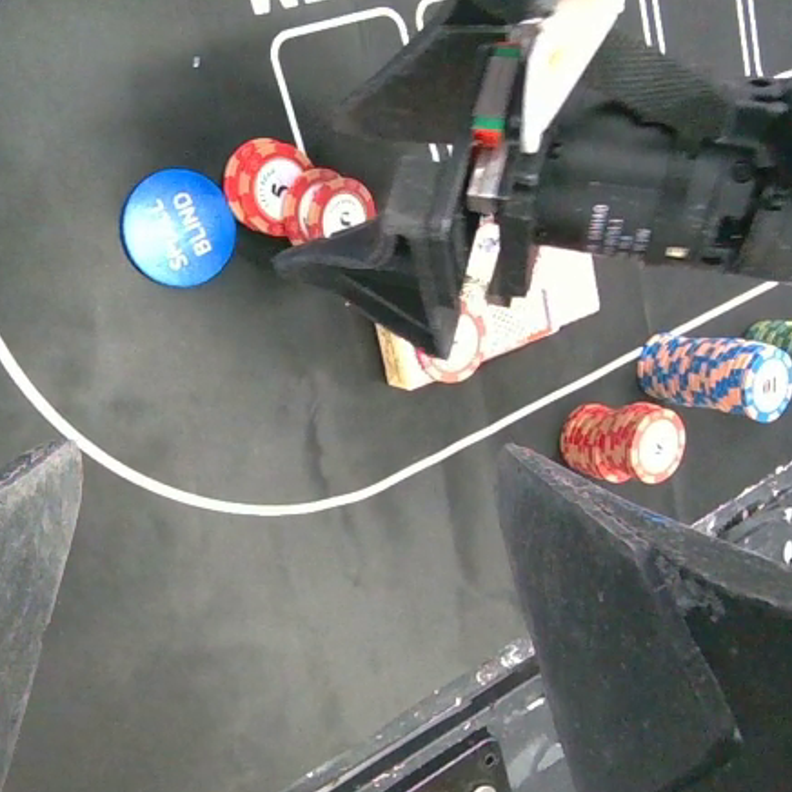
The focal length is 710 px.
Only counting the approach direction, the blue button located at [177, 215] is forward of the fingertip plane by 162 millimeters.
Horizontally, the blue button located at [177, 215] is offset from the gripper to the left.
